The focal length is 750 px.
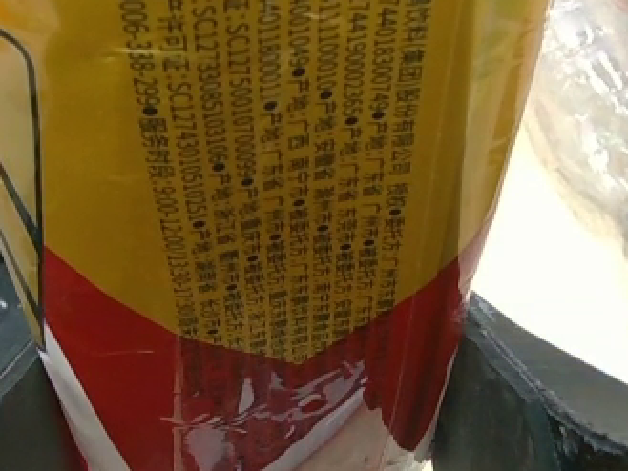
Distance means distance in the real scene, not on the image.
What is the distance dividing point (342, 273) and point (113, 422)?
0.119 ft

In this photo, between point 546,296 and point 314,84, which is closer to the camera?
point 314,84

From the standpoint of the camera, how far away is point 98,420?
3.74 inches

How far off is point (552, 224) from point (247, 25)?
321 millimetres

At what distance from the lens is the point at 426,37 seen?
6.7cm

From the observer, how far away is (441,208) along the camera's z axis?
0.271 feet

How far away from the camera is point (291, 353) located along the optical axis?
91 mm

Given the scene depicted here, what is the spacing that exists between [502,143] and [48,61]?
4.8 cm

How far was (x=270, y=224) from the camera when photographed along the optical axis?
0.076m

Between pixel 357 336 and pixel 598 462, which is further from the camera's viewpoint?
pixel 357 336

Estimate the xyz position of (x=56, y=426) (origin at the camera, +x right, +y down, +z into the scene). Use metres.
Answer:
(-0.033, 0.024, 0.094)

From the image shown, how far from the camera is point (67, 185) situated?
69mm

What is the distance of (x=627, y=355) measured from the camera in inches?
12.68

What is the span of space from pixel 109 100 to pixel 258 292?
29 millimetres

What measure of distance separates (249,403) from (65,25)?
5.5 cm

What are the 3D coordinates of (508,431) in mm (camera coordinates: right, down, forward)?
(21, 21, 82)

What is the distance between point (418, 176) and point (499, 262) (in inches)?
11.39

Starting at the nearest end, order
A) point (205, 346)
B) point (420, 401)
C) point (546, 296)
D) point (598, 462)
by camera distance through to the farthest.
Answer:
point (598, 462) → point (205, 346) → point (420, 401) → point (546, 296)

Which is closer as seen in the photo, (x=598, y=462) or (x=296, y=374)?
(x=598, y=462)

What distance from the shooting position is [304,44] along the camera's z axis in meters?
0.063

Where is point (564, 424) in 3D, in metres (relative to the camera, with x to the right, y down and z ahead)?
(0.024, 0.018, 0.073)

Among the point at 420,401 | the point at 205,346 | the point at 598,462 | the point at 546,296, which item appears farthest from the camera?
the point at 546,296

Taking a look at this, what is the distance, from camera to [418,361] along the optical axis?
0.101 m
